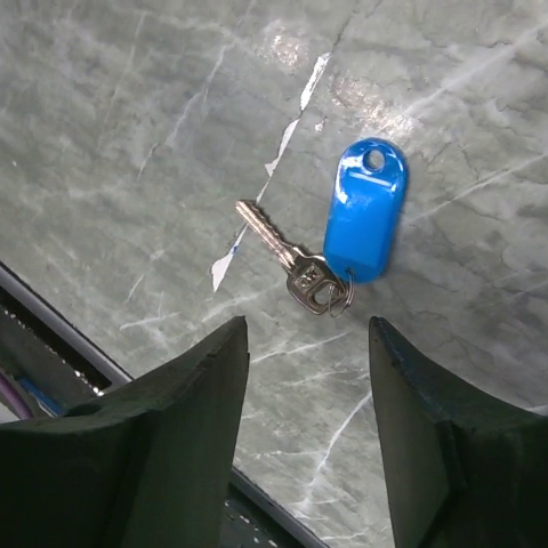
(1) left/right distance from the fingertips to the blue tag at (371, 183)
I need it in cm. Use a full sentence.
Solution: With respect to the gripper tips, the lateral displacement of the blue tag at (371, 183) is 2.0 centimetres to the right.
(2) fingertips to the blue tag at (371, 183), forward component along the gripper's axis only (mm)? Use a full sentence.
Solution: The along-axis distance from the fingertips to the blue tag at (371, 183) works out to 26 millimetres.
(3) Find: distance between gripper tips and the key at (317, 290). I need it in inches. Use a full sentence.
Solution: The distance separating the key at (317, 290) from the fingertips is 0.8 inches.
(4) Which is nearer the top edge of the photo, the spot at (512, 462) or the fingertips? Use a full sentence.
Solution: The fingertips are nearer the top of the photo than the spot at (512, 462).
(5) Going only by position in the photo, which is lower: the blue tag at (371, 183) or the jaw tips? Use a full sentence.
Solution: In the photo, the jaw tips appear lower than the blue tag at (371, 183).
